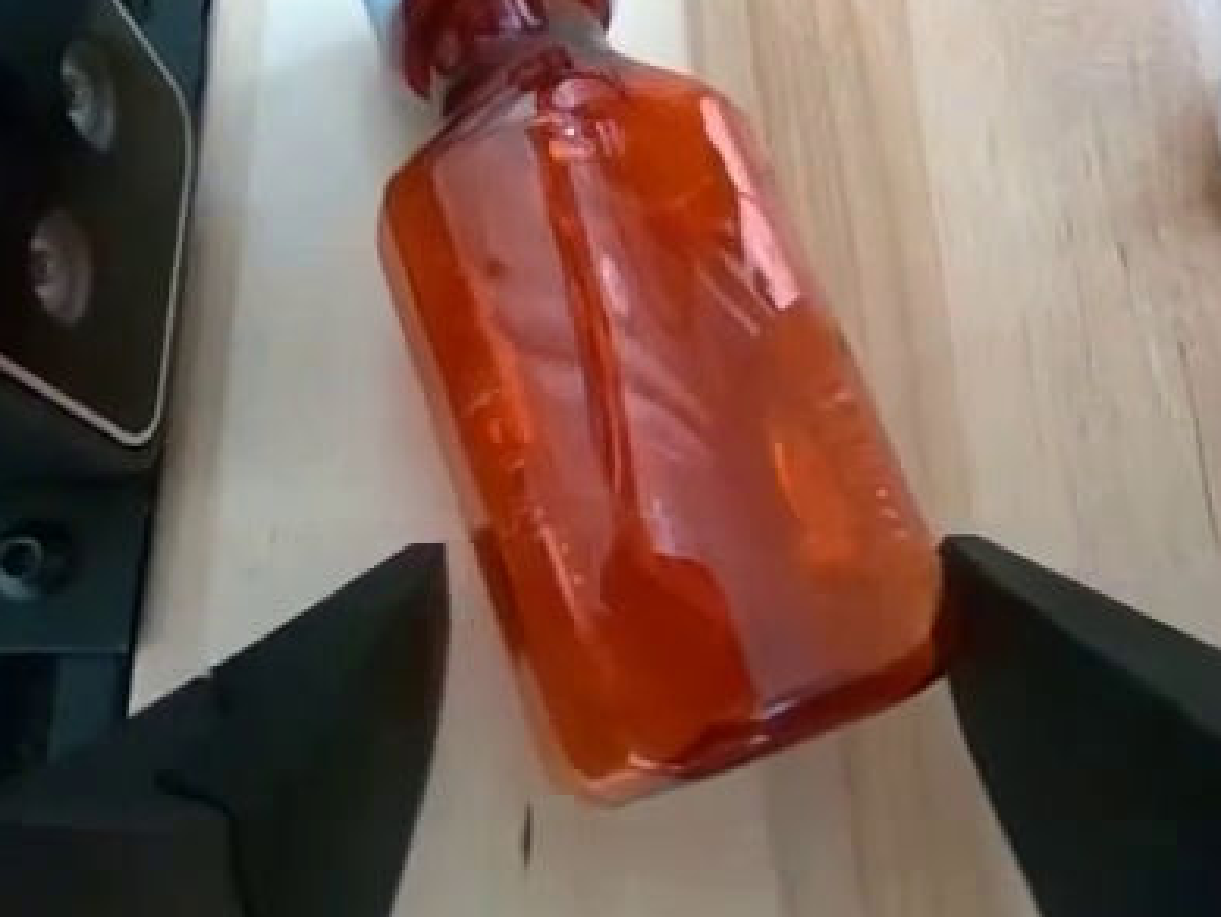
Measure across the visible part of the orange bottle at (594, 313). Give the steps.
Actual span ≈ 4.1 cm
Endpoints: (419, 373), (799, 245)
Apparent span = √((799 − 419)² + (373 − 245)²) = 401 px
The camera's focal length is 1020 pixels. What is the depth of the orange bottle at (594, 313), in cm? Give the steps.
Distance from the camera = focal length × actual span ÷ apparent span = 1020 × 4.1 ÷ 401 = 10.4 cm
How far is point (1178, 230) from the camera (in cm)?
13.8
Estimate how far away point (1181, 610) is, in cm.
12.2
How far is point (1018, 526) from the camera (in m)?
0.12
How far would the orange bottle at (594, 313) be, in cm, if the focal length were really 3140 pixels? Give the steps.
Distance from the camera = focal length × actual span ÷ apparent span = 3140 × 4.1 ÷ 401 = 32.1 cm
